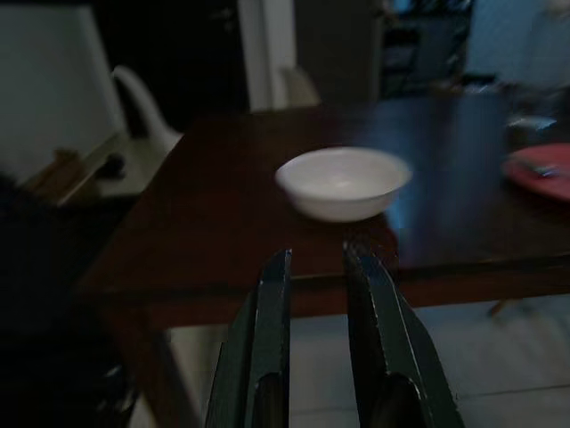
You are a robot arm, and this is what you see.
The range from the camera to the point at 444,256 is 36.8cm.
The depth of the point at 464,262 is 35.8cm.
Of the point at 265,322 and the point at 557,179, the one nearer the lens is the point at 265,322.
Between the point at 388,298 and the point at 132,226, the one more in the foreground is the point at 388,298.
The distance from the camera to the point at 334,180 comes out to 47.7cm.
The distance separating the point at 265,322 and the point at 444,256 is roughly 33.8cm.
